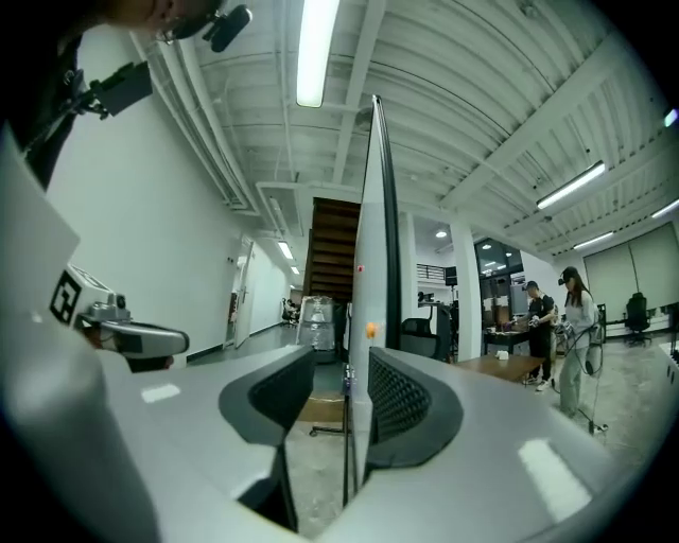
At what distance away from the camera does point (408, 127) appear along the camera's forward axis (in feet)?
3.852

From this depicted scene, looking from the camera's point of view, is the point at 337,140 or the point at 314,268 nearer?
the point at 337,140

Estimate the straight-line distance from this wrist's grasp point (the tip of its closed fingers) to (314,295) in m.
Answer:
3.438

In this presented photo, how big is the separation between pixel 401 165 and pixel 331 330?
2469 mm

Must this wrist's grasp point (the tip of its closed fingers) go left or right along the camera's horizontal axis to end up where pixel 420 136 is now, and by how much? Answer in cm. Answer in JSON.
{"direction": "right", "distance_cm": 80.8}

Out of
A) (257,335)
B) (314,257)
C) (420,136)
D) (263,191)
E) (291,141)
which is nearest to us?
(420,136)

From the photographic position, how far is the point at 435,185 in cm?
184.8

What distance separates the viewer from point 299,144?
4.815ft

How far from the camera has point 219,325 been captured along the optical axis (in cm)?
210.5

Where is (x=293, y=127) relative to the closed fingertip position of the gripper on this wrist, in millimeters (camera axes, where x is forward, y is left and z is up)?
(1151, 468, 1473)

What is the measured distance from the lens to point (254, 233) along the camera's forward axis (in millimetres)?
3089

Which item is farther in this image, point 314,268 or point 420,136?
point 314,268

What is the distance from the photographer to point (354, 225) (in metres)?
2.499

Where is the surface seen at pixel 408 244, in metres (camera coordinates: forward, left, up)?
(2.145, -0.960, 0.355)

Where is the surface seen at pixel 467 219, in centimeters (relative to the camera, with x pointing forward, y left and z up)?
(208.1, -199.2, 79.8)

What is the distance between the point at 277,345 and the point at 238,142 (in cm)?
343.4

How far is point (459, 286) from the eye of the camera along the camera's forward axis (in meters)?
2.024

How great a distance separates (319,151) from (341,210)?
954 mm

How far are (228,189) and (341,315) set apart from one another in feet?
8.819

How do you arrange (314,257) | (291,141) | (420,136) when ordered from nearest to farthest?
(420,136) → (291,141) → (314,257)

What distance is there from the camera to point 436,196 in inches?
81.87

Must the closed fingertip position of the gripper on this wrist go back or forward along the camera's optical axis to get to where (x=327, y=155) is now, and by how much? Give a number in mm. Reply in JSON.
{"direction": "forward", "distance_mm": 1511}

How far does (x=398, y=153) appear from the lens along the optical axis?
58.44 inches

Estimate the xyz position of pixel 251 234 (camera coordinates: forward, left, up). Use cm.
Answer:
(300.4, 182.3, 71.2)

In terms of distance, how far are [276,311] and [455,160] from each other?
5.338 meters

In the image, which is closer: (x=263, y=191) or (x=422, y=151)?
(x=422, y=151)

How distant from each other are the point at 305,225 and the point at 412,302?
2.182 metres
